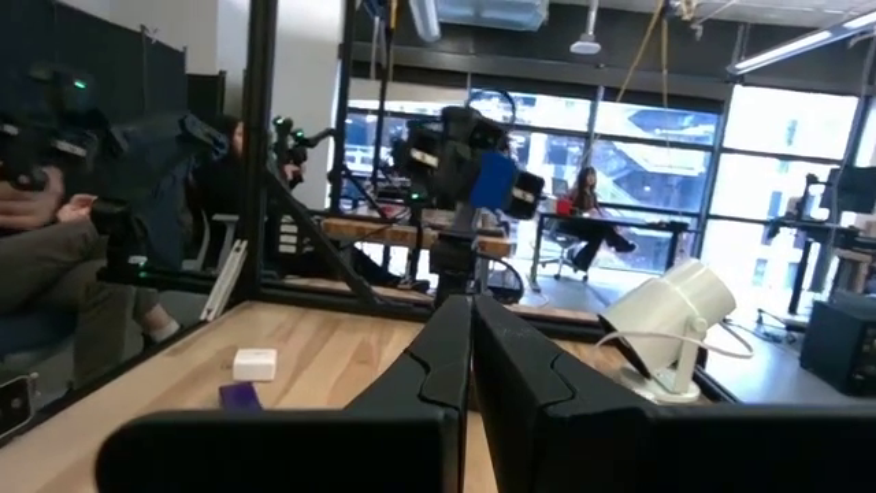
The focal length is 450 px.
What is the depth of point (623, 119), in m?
4.064
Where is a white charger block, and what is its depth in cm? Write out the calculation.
Location: (253, 369)
Endpoints: (233, 365), (275, 365)
Apparent size = 275 - 233 = 42 px
True size ≈ 4.7 cm
Depth = focal length × true size / apparent size = 450 × 4.7 / 42 = 50.4 cm
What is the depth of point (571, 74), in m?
4.029
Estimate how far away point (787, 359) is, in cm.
298.4
